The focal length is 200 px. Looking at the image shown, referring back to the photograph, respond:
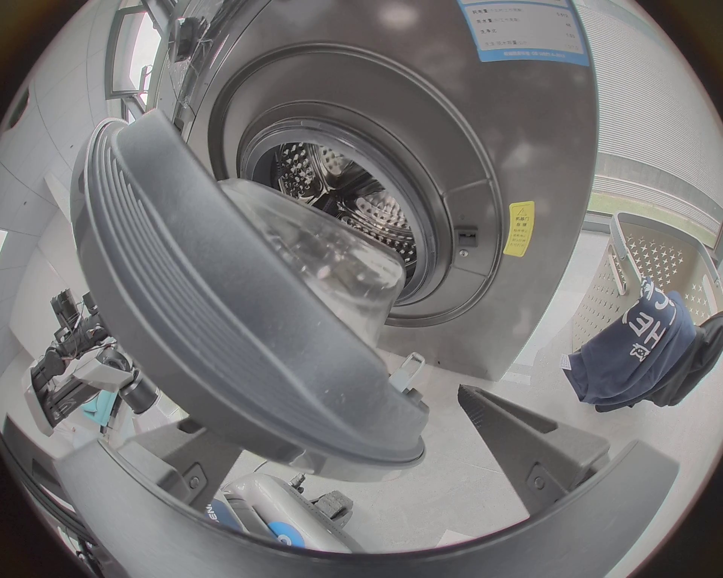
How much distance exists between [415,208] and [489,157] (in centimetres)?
8.0

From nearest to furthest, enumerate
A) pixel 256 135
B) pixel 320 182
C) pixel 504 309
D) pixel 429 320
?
pixel 256 135 < pixel 504 309 < pixel 429 320 < pixel 320 182

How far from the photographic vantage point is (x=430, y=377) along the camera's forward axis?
0.526 meters

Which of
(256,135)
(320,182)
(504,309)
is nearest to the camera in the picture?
(256,135)

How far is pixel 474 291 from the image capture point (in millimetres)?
218

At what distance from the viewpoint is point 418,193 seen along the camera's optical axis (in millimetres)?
161

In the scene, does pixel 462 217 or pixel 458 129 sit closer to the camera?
pixel 458 129

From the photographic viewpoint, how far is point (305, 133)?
6.01 inches

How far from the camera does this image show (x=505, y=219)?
0.130m

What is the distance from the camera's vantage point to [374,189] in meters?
0.515

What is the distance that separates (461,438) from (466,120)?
0.597m

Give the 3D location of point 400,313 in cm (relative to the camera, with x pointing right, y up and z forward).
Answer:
(7.2, -4.6, 36.8)

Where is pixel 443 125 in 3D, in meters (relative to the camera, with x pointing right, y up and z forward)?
(0.054, 0.109, 0.102)

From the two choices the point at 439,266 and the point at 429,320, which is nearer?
the point at 439,266

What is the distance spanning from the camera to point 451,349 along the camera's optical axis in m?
0.382

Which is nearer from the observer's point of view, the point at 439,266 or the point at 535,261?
the point at 535,261

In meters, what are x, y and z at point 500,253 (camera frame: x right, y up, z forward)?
(0.127, 0.033, 0.157)

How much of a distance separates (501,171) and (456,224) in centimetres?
6.5

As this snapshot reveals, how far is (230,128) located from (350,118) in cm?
17.0

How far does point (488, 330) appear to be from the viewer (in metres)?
0.263

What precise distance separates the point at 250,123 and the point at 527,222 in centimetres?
28.8

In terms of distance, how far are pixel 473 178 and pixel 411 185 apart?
0.174ft

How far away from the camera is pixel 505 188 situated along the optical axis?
11.2cm
